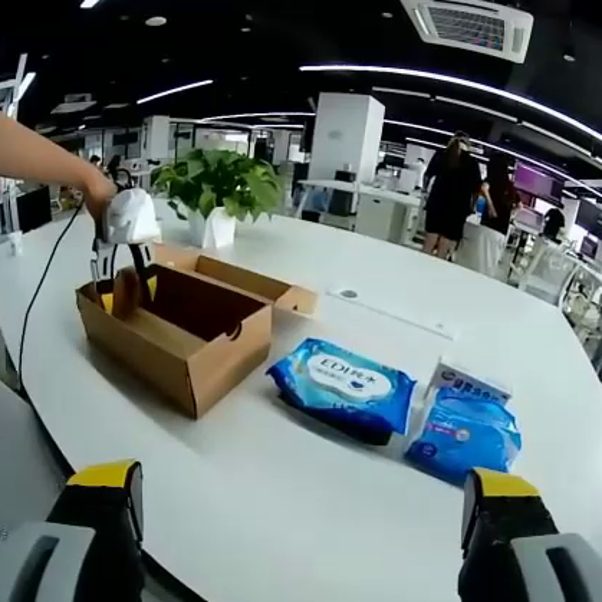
1. If the potted plant at column 223, row 187 were turned to face toward the blue wipes pack at column 344, row 388, which way would it face in the image, left or right?
right
2. If the arm on the image's left takes whichever of the two is further left, which does it take, the blue wipes pack at column 344, row 388 or the potted plant at column 223, row 187?
the potted plant
3. If a photographer sorted just the potted plant at column 223, row 187 and the blue wipes pack at column 344, row 388 into near and far layers, would the potted plant at column 223, row 187 go in the background or the foreground?
the background
4. Which side of the photo is the box at column 194, row 338 on, left or right?
left
